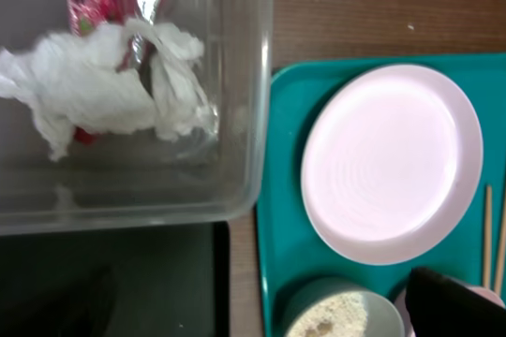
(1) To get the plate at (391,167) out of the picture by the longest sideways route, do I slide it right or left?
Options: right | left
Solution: left
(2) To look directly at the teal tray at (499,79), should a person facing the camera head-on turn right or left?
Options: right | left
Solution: left
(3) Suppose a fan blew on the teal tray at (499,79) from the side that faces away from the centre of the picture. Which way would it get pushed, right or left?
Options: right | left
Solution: left
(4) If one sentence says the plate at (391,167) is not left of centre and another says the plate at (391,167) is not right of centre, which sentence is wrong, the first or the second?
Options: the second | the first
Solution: the second
